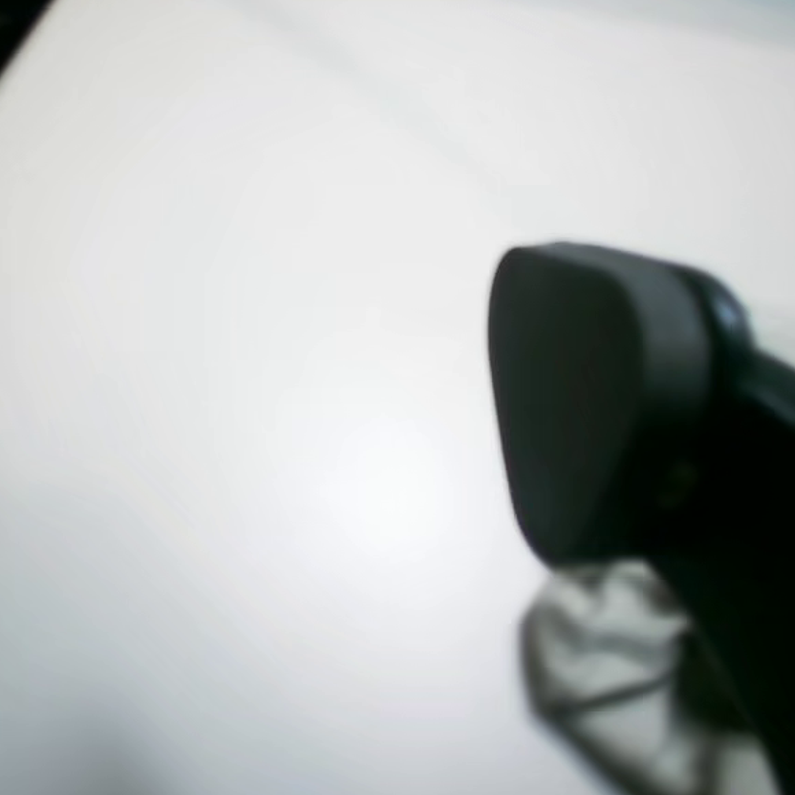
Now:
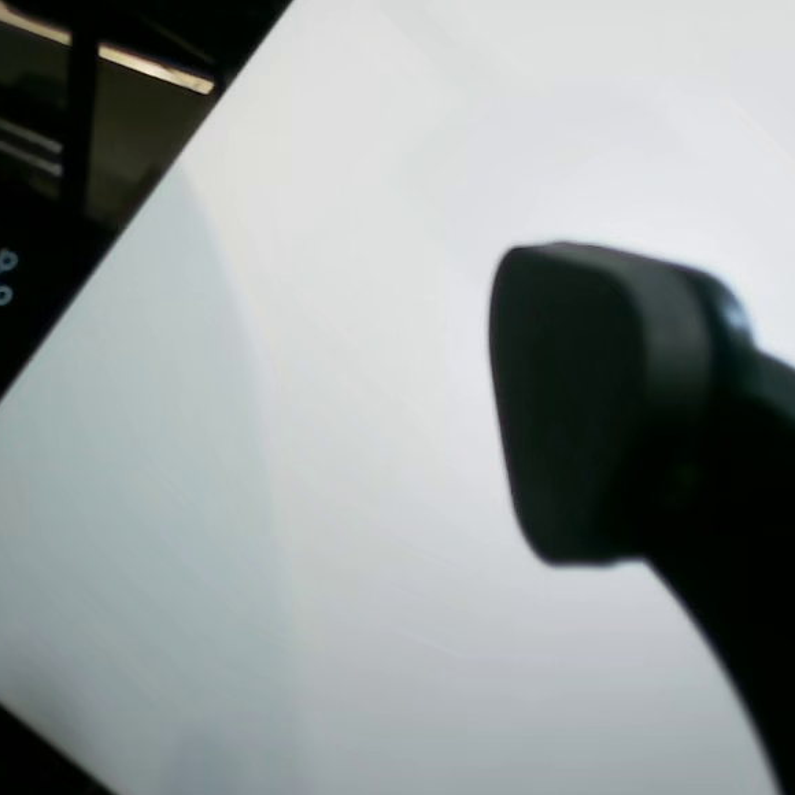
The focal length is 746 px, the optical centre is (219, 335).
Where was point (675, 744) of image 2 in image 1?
out of view
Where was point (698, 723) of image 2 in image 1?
out of view
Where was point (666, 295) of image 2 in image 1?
on the gripper
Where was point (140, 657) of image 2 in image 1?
out of view
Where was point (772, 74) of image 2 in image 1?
[215, 469]
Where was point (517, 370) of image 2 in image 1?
on the gripper
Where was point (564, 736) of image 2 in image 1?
out of view
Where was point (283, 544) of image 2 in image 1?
out of view
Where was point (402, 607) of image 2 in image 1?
out of view
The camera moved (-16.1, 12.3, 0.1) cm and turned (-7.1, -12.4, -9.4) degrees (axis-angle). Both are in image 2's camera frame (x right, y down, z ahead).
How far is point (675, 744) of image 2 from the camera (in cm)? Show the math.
Match in image 1: out of view, so can't triangulate
Estimated depth ≈ 19.7 cm
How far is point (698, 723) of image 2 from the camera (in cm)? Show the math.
Match in image 1: out of view, so can't triangulate
Estimated depth ≈ 19.8 cm
